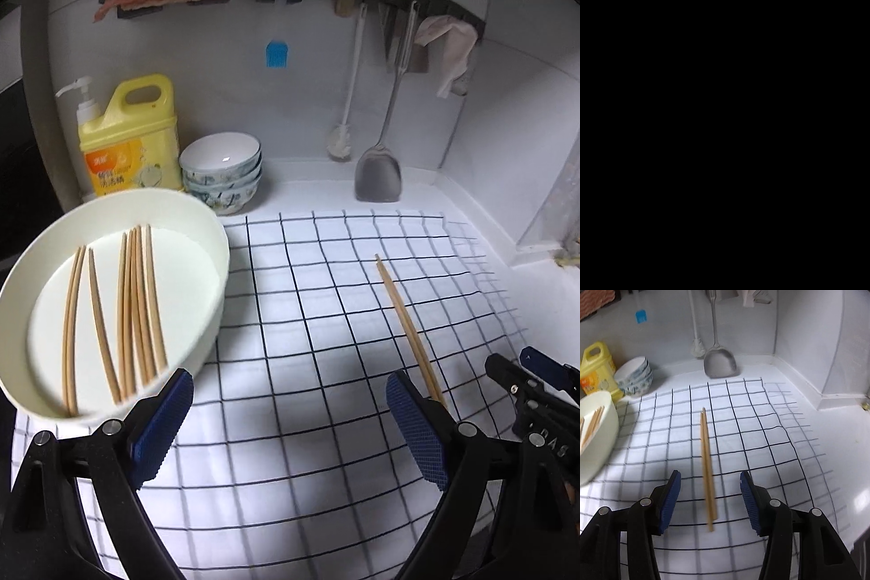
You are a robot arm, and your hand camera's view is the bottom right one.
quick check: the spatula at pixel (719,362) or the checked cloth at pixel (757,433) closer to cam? the checked cloth
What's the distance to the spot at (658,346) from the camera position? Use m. approximately 0.370 metres
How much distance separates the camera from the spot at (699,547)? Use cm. approximately 15.6 centimetres
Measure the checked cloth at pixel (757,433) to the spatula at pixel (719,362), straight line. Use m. approximately 0.237 metres
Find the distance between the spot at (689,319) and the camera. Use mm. approximately 327 millimetres
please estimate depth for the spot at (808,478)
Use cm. approximately 21.9 centimetres
